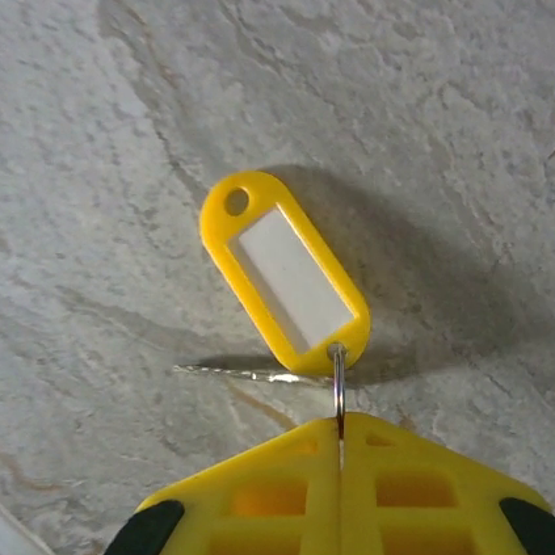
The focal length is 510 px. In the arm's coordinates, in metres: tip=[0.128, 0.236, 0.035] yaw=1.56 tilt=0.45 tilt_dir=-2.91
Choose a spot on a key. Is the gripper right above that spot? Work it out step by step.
Key: pixel (287, 278)
Spot straight below the gripper: (351, 407)
Offset right in the picture ≈ -0.011 m
Offset up in the picture ≈ 0.029 m
Picture right, in the arm's axes = (cos(yaw), sin(yaw)) = (cos(1.56), sin(1.56)) = (0.011, 1.000)
Picture up, in the arm's axes = (-sin(yaw), cos(yaw)) = (-1.000, 0.011)
Move = offset right * picture right + offset up * picture up = -0.011 * (0.011, 1.000) + 0.029 * (-1.000, 0.011) = (-0.029, -0.011) m
New position = tip + move = (0.128, 0.236) + (-0.029, -0.011) = (0.099, 0.225) m
Distance to move = sqrt((-0.029)^2 + (-0.011)^2) = 0.031 m
Lined up (within 0.02 m)? 0.031 >= 0.02, so no
